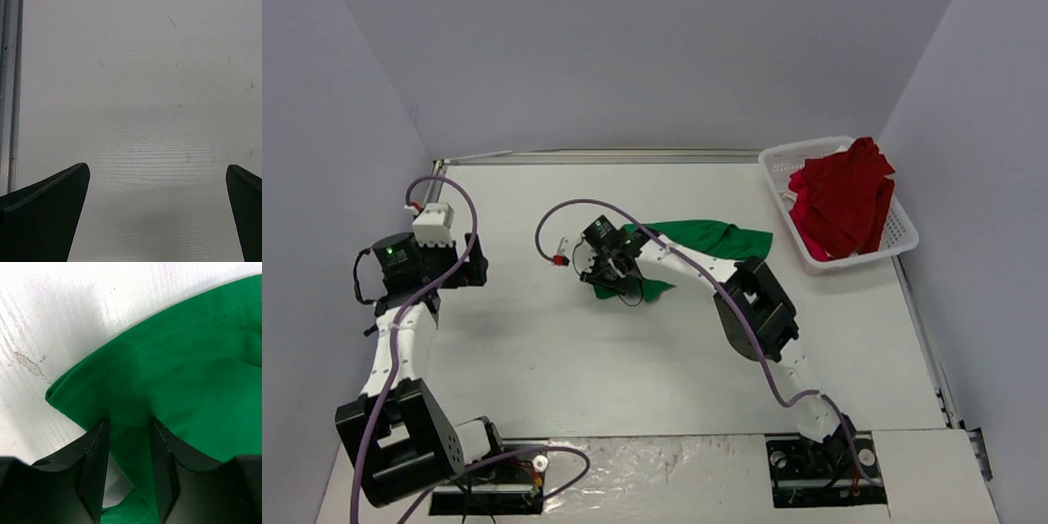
Which side of the fingers is the metal rail located at 7,89 on, and how far over? Answer: left 20.0cm
In this picture, how far from the camera is the metal rail located at 7,89? Answer: 30.4cm
